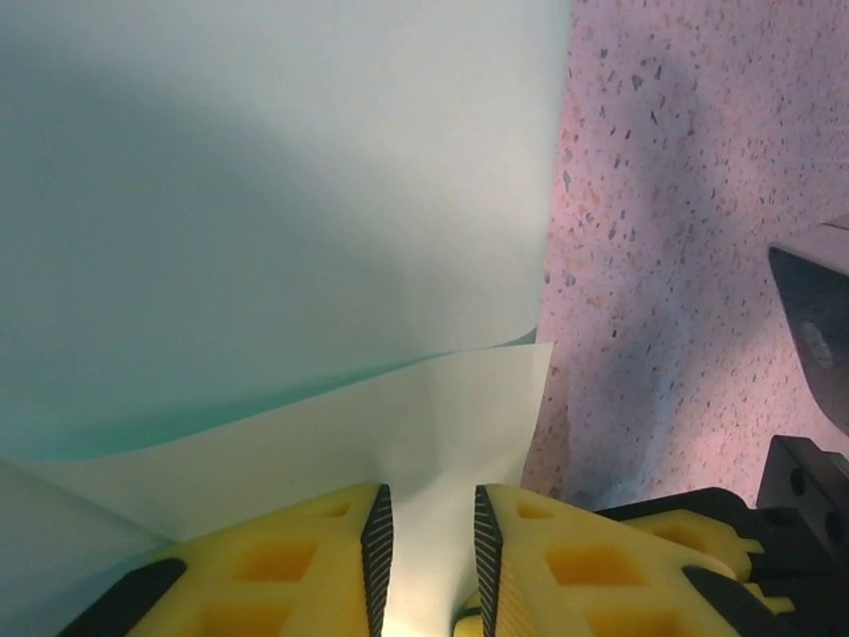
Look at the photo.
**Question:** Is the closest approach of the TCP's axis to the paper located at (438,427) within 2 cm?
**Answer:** Yes

